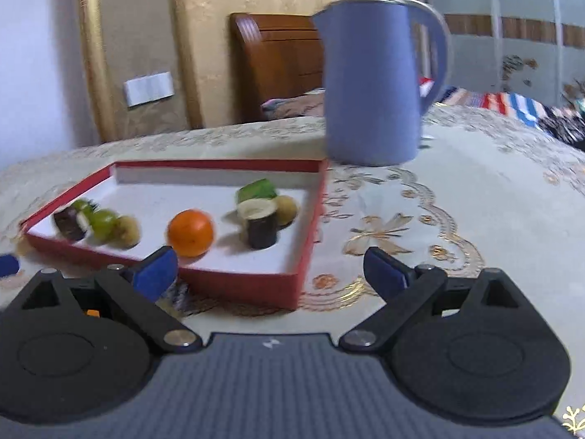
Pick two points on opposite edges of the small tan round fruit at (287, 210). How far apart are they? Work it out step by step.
True size ≈ 2.7 cm
Edge pixels: (284, 195), (290, 223)
Size in pixels = sqrt((290 - 284)^2 + (223 - 195)^2) = 29 px
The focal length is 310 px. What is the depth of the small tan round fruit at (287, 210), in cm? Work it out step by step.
Distance = focal length * true size / size in pixels = 310 * 2.7 / 29 = 28.9 cm
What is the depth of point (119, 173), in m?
0.43
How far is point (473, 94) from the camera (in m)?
1.89
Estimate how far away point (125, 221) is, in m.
0.28
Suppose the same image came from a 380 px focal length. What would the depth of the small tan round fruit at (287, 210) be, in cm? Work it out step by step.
Distance = focal length * true size / size in pixels = 380 * 2.7 / 29 = 35.4 cm
